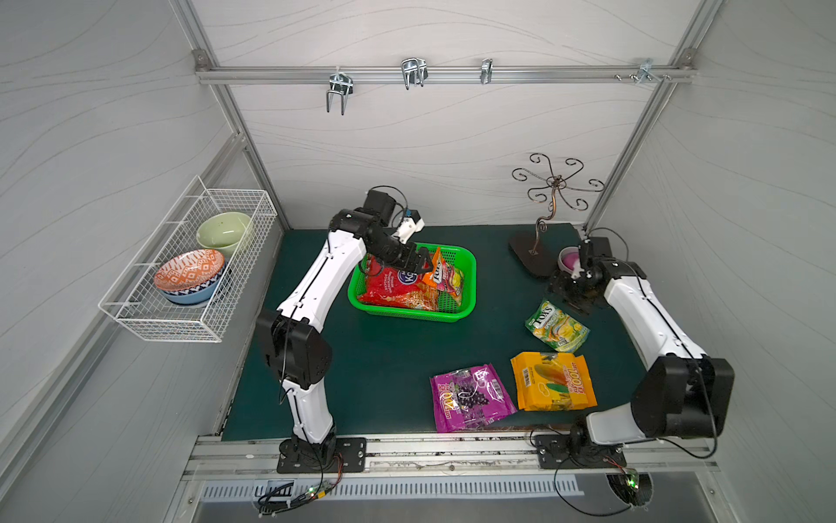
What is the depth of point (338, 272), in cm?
53.5
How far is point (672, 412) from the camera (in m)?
0.439
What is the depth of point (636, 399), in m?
0.484
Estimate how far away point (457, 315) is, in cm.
89.0
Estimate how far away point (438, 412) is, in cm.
78.4
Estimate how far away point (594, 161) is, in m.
1.062
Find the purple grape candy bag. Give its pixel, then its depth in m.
(470, 399), 0.785 m
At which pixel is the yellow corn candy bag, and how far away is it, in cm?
(546, 381), 81.0 cm
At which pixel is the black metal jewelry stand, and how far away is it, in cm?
(529, 248), 113.3 cm
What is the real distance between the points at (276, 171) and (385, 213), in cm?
60.6
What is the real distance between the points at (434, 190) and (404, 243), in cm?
46.1
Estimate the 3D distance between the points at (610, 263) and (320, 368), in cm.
56.1
